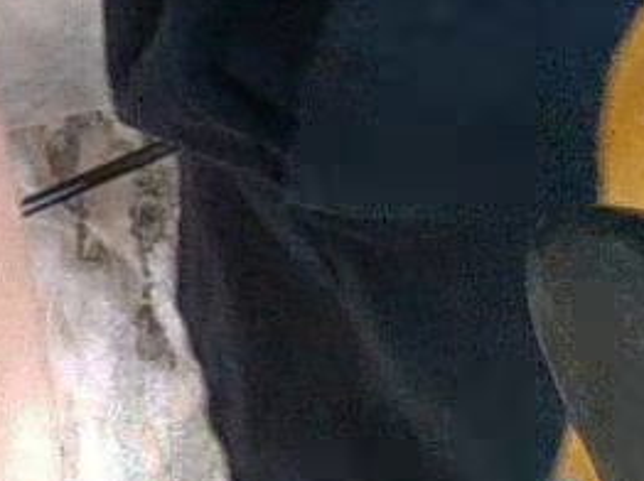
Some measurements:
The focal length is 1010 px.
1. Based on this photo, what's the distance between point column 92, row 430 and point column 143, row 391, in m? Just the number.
0.06
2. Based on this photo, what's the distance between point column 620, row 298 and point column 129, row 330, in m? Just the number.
0.82
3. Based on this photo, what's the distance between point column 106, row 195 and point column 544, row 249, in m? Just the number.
0.88
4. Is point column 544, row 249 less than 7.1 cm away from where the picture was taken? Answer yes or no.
no
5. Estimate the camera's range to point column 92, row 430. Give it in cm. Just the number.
83
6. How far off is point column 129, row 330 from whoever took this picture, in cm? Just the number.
88
